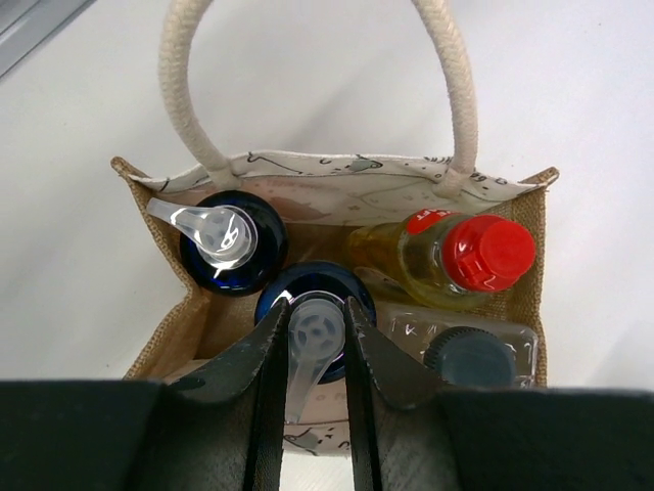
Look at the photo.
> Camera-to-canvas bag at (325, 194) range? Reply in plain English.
Judging by eye, the canvas bag at (325, 194) is 25.0 cm from the camera.
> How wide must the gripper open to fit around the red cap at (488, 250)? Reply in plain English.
The red cap at (488, 250) measures 3.3 cm across.
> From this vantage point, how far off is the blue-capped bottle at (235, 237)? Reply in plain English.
From where the picture was taken, the blue-capped bottle at (235, 237) is about 16.1 cm away.
